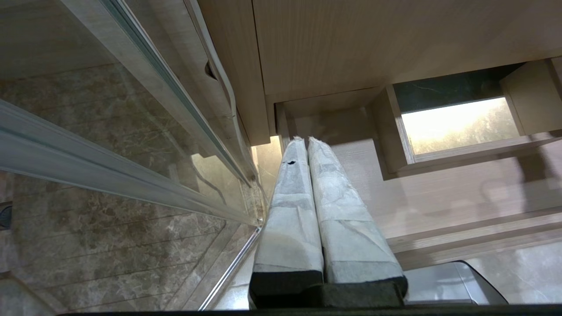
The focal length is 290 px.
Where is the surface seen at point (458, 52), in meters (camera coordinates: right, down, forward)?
(0.338, -0.209, 0.511)

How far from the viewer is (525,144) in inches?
25.32

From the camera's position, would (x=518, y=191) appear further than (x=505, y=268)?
No

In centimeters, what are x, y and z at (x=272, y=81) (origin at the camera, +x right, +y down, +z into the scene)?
(-0.5, -14.6, 49.0)

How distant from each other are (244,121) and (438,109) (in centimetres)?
56.7

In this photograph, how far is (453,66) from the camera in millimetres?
568

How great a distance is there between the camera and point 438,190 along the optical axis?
72.8cm

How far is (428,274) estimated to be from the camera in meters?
0.69

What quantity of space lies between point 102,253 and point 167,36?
0.89 metres

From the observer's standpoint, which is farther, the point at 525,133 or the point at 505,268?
the point at 505,268

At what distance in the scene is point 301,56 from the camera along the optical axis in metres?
0.43

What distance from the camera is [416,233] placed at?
0.70 meters

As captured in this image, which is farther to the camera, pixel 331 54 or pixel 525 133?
pixel 525 133

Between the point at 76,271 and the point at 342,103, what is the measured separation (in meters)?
0.97

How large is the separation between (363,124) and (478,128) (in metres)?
0.33

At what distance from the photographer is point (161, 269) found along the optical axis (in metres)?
0.90

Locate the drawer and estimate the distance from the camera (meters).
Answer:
(439, 198), 0.723 meters

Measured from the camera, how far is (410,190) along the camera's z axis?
2.389 ft
